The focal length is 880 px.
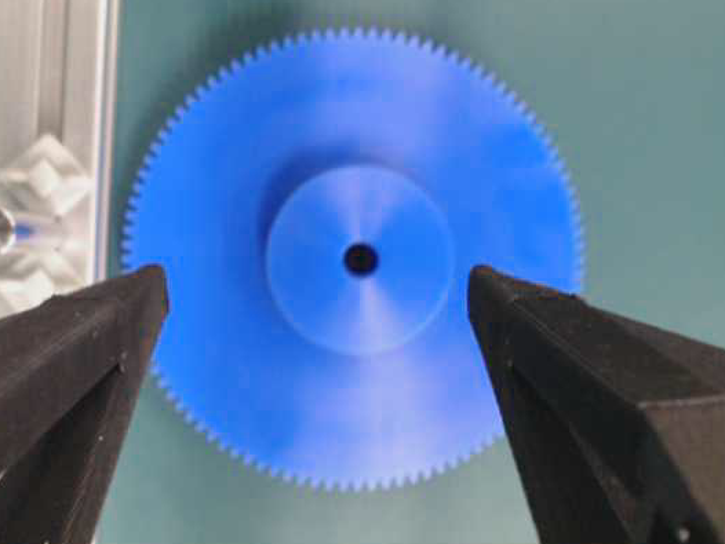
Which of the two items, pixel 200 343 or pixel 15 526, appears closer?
pixel 15 526

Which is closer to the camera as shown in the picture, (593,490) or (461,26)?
(593,490)

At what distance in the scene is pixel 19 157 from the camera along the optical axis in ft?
0.863

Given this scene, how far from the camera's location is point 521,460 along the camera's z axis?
0.451ft

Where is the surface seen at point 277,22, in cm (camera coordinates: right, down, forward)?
(-2.9, -8.5, 29.6)

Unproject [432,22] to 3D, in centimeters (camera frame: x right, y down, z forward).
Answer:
(2.4, -8.6, 30.2)

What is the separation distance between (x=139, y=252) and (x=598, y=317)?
19.0cm

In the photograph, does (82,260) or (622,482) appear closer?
(622,482)

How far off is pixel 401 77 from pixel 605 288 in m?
0.102

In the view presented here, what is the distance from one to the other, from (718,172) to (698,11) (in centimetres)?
5.8

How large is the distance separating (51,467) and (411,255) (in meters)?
0.167

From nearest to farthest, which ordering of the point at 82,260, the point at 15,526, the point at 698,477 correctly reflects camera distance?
the point at 698,477 → the point at 15,526 → the point at 82,260

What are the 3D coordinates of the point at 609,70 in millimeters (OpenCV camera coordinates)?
(87, -71, 308)

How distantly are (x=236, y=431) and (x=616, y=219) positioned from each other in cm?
15.0

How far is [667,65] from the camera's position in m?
0.310

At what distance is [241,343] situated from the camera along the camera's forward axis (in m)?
0.286

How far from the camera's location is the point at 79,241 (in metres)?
0.268

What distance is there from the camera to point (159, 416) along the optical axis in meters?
0.296

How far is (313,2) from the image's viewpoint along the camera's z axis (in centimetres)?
29.7

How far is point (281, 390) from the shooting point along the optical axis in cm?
28.8

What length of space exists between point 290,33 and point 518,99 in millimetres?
82

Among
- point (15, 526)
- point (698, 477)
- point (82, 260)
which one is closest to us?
point (698, 477)

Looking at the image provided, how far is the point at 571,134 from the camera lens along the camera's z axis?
30.6 cm
